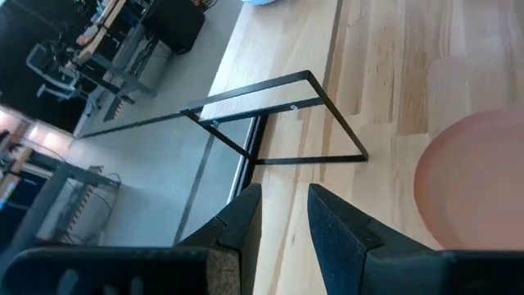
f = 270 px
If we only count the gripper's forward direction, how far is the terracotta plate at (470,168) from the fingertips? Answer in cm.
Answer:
Something like 17 centimetres.
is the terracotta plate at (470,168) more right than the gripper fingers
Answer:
Yes.
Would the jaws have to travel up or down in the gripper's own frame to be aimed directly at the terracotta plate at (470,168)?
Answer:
Shift down.
